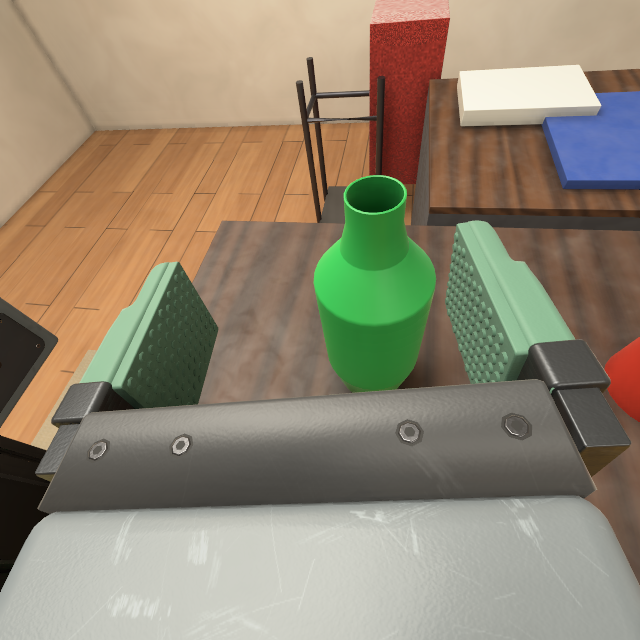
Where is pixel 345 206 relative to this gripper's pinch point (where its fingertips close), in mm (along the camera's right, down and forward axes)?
(15, -52, 69)

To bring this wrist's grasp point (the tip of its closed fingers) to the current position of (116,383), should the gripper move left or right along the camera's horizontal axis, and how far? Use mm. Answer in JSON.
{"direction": "left", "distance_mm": 53}

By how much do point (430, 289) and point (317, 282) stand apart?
0.080 meters

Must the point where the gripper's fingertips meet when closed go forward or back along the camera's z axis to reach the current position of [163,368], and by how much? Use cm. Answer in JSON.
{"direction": "back", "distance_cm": 2.3}

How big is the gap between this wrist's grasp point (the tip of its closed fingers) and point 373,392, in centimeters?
7.0

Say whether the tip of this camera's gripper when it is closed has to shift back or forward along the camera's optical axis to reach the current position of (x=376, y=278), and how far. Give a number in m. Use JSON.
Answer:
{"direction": "forward", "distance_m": 0.089}

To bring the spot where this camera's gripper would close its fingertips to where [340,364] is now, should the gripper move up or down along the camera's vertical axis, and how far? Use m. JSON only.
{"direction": "down", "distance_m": 0.053}

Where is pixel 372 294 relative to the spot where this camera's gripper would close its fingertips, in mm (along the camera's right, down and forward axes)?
(34, -3, 93)

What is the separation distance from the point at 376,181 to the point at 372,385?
178 mm

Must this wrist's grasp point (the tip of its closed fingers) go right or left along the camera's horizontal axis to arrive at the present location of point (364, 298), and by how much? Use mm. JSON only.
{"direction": "right", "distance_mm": 29}

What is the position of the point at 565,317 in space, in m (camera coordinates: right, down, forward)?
(0.282, -0.003, 0.396)

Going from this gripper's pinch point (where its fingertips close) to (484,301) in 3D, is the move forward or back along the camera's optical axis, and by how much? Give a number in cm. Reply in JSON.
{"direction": "back", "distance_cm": 3.9}

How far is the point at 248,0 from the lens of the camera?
1.722 metres

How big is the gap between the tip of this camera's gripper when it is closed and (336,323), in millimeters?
119

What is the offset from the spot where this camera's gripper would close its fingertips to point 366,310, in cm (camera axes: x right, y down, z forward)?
(3.1, 0.8, 9.8)

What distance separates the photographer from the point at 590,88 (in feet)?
2.752

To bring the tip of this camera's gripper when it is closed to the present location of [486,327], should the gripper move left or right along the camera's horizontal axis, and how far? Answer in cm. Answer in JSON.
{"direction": "right", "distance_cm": 4.4}

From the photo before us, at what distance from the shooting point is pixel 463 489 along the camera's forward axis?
0.176ft

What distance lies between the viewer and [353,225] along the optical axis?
202 mm

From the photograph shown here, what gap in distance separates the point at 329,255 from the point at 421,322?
0.083 meters
